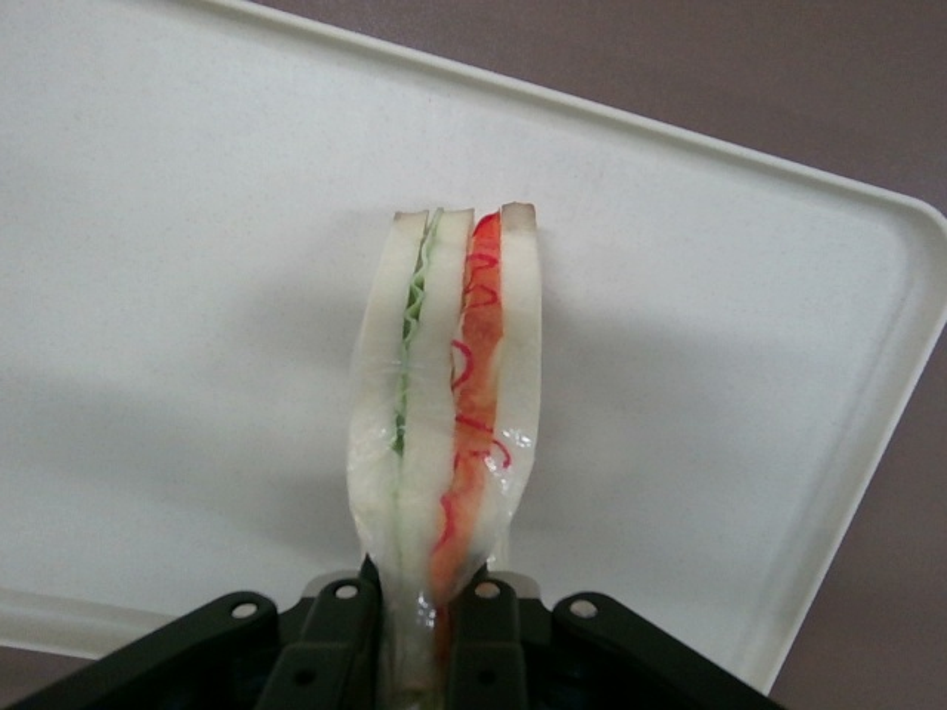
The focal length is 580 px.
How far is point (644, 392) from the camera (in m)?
0.236
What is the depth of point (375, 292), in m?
0.157
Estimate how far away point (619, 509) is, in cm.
25.1
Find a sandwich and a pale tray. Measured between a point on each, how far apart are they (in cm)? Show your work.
Sandwich: pixel (452, 428), depth ≈ 13.0 cm
Pale tray: pixel (740, 340), depth ≈ 23.2 cm
Difference across the image ≈ 11.5 cm
Depth difference = 23.2 − 13.0 = 10.2 cm
Total distance = √(difference across the image² + depth difference²) = √(11.5² + 10.2²) = 15.4 cm
